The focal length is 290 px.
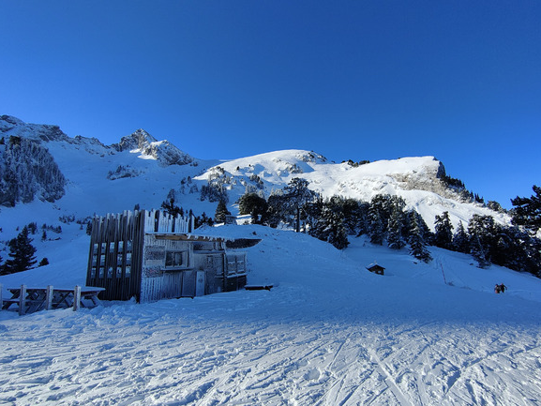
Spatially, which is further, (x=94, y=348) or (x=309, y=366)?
(x=94, y=348)

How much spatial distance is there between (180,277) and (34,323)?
7.98m

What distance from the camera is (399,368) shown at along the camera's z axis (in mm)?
5597

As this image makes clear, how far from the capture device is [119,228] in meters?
16.1

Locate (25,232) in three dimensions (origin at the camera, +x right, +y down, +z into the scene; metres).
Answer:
(-33.65, 4.07, 41.39)

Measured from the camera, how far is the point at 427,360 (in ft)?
20.2

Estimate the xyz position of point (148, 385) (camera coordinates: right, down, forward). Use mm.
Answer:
(-1944, 2934, 4735)

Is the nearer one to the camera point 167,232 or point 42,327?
point 42,327

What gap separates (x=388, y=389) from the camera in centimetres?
467

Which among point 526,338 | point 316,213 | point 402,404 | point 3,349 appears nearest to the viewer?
point 402,404

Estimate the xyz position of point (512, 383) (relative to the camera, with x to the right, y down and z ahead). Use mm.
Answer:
(4223, 3163, 4936)

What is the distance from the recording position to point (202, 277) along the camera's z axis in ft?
61.4

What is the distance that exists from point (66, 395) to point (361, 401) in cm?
439

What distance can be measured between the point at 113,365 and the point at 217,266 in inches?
562

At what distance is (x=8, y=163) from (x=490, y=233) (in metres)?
106

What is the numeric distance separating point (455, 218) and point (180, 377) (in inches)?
3229

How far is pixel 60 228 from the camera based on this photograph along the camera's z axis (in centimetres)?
6318

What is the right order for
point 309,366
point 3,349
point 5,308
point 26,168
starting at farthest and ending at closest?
1. point 26,168
2. point 5,308
3. point 3,349
4. point 309,366

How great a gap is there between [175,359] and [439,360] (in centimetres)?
559

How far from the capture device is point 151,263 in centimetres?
1560

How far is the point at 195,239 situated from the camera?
715 inches

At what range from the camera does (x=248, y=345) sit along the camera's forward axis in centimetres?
710

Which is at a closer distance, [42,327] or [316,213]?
[42,327]
